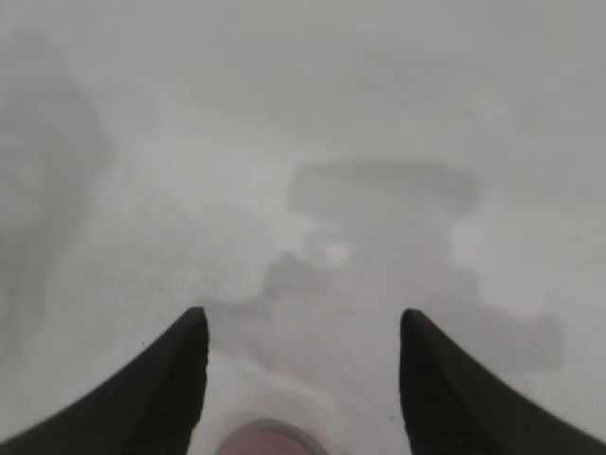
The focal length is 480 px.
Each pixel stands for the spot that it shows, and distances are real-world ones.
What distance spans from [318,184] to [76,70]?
0.160 m

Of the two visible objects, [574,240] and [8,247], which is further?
[8,247]

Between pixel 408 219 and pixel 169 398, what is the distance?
0.600ft

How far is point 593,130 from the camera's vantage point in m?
0.240

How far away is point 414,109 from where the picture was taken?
0.837 feet

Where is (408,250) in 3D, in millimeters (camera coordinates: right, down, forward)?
(53, 17, 251)

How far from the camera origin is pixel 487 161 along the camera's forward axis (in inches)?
9.75

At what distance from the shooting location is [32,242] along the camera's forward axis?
11.30 inches

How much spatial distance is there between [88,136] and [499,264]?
0.237m

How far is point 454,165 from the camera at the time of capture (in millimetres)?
250

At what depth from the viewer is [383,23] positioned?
0.856 ft

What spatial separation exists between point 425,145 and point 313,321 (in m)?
0.109

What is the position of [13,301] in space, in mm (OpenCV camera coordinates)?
(-171, 50, 287)

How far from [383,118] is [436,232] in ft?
0.217

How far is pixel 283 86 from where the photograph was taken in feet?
0.877

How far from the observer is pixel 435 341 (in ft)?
0.336

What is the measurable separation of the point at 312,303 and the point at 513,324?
10.0 centimetres

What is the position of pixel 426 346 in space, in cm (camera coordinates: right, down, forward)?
(2.5, 2.6, 10.0)

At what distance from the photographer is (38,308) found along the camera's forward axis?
0.284 meters
